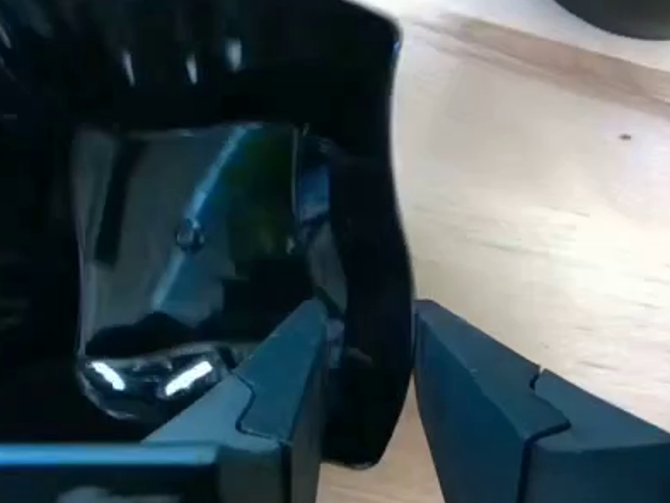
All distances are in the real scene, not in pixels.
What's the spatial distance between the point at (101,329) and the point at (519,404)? About 9.0 cm, straight-line.
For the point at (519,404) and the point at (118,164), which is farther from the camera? My answer is the point at (118,164).
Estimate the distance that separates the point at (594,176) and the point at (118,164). Somewhere around 11.6 cm.
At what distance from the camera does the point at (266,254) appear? I'd say 12.3 cm.
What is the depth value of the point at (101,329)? It's about 12.0 cm away.
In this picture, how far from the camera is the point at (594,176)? About 14.1 cm.
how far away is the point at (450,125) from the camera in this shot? About 13.9 cm.
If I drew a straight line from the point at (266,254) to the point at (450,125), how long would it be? ~5.7 cm
